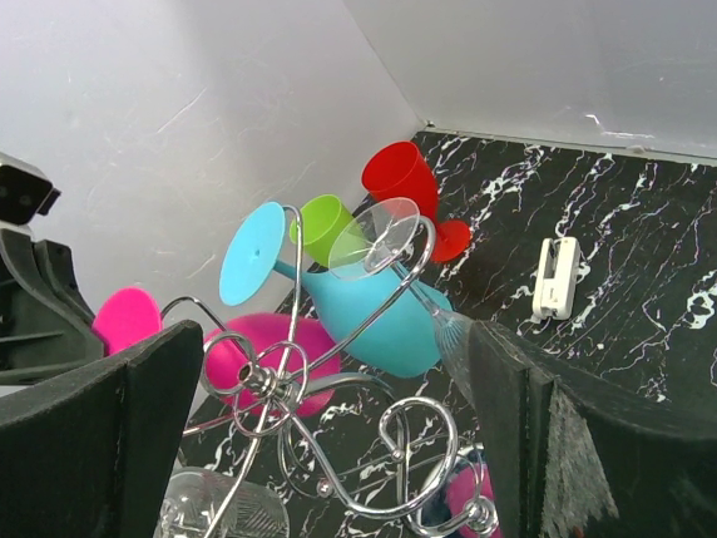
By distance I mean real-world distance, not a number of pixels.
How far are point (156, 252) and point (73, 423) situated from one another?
72.0 cm

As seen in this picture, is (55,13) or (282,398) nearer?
(282,398)

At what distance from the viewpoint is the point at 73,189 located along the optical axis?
0.659 metres

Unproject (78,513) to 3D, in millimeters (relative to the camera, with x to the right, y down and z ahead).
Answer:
(-46, 40, 80)

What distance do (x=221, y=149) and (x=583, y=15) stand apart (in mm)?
518

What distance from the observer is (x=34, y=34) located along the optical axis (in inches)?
23.15

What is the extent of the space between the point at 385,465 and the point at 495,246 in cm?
31.7

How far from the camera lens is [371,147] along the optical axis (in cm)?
91.7

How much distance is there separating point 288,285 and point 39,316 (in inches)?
22.77

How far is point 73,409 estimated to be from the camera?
0.260 feet

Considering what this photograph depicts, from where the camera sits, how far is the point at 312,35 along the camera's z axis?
78.8 cm

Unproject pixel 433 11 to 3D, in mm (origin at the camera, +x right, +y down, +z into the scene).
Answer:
(106, -366, 700)

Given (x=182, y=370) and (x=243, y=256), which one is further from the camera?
(x=243, y=256)

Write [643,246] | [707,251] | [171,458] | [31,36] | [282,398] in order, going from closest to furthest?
[171,458] → [282,398] → [707,251] → [643,246] → [31,36]

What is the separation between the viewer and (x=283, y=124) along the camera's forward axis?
803 millimetres

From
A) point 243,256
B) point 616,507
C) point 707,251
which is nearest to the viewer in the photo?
point 616,507

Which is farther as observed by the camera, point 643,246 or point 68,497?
point 643,246

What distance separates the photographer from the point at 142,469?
0.104m

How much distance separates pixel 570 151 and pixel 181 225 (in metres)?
0.583

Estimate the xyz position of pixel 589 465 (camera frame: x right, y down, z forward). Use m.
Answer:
(0.035, 0.030, 0.075)

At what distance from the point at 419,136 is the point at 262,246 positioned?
666mm

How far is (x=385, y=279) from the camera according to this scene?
35.9 centimetres

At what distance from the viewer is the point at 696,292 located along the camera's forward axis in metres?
0.488
